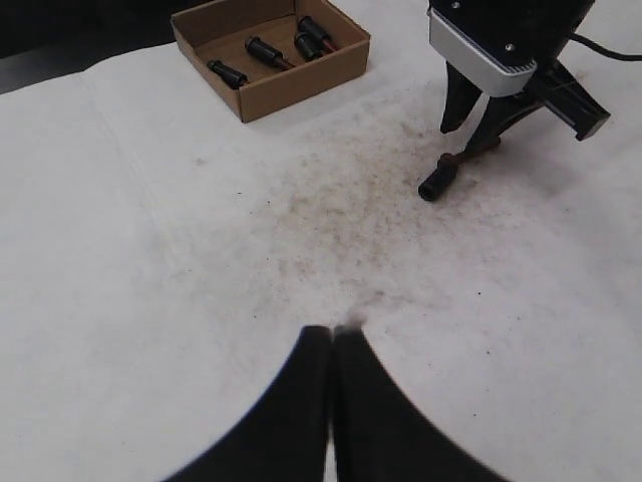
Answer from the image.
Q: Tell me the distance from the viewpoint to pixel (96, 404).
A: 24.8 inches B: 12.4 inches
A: B
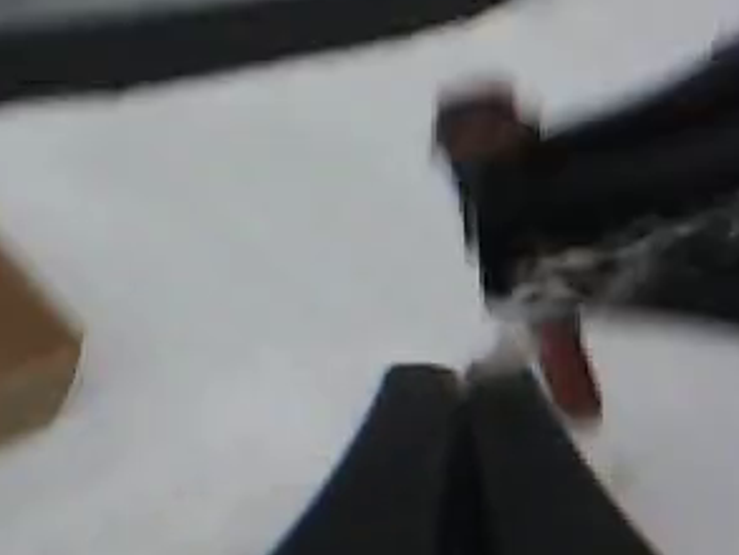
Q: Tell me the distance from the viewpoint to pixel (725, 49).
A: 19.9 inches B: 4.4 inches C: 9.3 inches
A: C
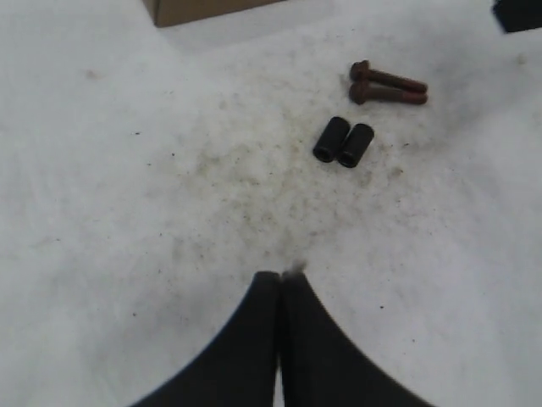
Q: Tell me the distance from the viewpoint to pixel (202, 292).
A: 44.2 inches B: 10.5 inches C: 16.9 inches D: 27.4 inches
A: B
